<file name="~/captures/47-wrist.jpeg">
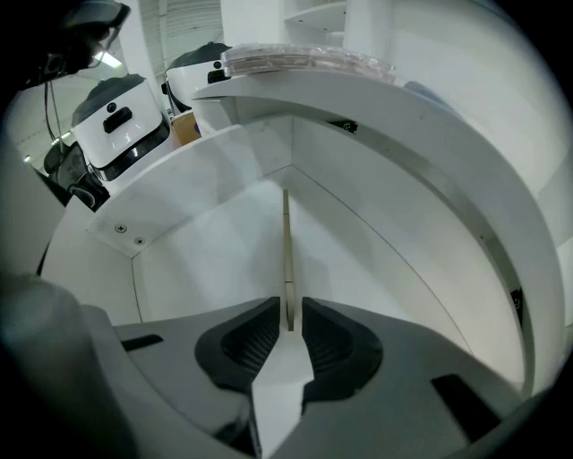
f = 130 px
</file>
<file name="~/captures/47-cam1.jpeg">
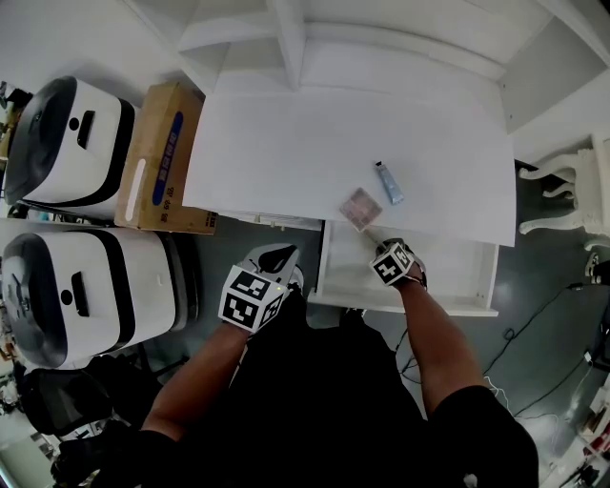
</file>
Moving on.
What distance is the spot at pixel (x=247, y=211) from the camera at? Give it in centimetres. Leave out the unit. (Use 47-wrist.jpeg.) 16.5
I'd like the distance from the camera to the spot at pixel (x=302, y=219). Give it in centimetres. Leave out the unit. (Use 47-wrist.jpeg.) 15.8
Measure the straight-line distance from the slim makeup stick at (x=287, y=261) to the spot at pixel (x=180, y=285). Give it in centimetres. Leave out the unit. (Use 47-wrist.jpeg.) 12.0
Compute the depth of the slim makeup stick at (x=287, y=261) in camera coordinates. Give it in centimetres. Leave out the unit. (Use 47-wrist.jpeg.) 12.6
